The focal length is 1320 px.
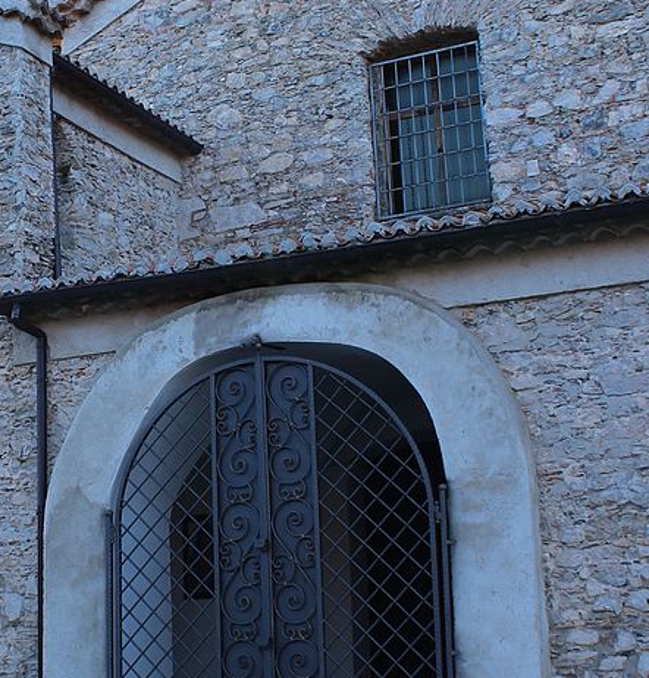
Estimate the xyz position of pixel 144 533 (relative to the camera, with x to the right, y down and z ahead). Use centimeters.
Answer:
(-138, 150, 1028)

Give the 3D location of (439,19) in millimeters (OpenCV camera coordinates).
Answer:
(1044, -2894, 11900)

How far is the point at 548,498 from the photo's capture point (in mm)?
8686

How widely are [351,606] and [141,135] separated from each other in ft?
15.6

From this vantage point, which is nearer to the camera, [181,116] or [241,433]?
[241,433]

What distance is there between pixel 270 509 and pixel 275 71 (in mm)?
4912

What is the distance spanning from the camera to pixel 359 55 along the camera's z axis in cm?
1225

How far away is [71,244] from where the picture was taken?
37.5 ft

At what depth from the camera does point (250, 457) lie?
9653 mm

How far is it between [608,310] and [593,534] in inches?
58.1

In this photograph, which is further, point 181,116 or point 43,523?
point 181,116

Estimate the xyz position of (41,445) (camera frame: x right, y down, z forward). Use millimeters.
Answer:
(-2170, 817, 10300)

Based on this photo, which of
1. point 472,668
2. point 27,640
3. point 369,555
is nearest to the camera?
point 472,668

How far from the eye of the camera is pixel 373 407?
964 centimetres

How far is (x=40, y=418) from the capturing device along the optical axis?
34.0ft

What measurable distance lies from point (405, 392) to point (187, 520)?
6.82 ft

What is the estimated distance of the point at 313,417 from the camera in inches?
369

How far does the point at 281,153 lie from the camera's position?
12.4 metres

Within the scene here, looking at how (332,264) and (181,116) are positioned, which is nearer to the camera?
(332,264)

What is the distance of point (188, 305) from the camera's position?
10.0m

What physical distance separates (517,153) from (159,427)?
389 cm

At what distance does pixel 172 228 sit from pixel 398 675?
468cm

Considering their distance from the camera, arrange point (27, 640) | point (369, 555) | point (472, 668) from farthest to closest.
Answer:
1. point (369, 555)
2. point (27, 640)
3. point (472, 668)
